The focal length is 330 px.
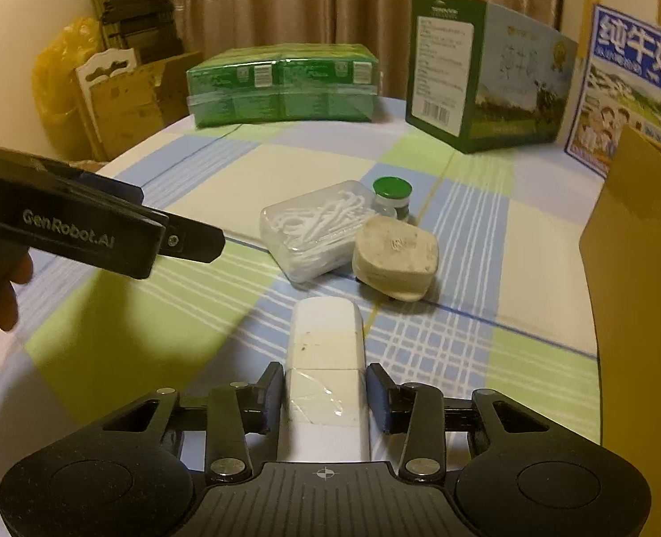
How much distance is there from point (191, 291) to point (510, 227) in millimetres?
267

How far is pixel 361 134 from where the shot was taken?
41.0 centimetres

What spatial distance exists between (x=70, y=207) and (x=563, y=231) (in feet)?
1.197

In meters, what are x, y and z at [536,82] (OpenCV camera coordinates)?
(0.291, -0.269, 0.352)

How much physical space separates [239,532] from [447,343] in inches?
6.54

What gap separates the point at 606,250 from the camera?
0.190 meters

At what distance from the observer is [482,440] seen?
6.6 centimetres

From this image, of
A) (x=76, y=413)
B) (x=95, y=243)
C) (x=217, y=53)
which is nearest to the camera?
(x=95, y=243)

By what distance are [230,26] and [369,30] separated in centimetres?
70.1

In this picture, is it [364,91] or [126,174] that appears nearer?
[126,174]

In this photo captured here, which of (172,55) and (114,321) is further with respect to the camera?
(172,55)

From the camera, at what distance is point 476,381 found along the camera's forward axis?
0.536ft

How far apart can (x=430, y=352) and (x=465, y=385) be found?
0.092 ft

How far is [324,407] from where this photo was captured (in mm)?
125

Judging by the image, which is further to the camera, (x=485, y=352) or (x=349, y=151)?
(x=349, y=151)

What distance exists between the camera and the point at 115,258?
10.4 centimetres

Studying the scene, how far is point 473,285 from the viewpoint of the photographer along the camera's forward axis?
21.6 centimetres

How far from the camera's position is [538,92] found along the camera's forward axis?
366 millimetres

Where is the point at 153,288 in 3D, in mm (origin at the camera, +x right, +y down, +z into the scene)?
(-126, 13, 213)

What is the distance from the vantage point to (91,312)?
195mm

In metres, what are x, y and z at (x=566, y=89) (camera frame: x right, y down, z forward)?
(0.391, -0.307, 0.391)

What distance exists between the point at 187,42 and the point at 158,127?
0.947 meters

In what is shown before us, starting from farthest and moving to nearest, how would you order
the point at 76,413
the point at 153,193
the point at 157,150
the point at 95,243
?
the point at 157,150
the point at 153,193
the point at 76,413
the point at 95,243
